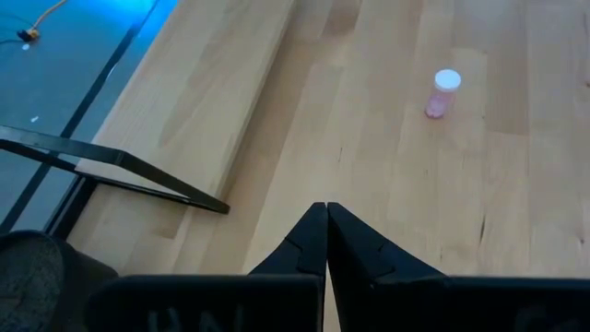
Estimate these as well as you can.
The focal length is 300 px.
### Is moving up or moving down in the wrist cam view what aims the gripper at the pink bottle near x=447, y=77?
Go up.

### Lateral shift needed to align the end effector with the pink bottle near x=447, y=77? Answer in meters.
Estimate: 0.15 m to the right.

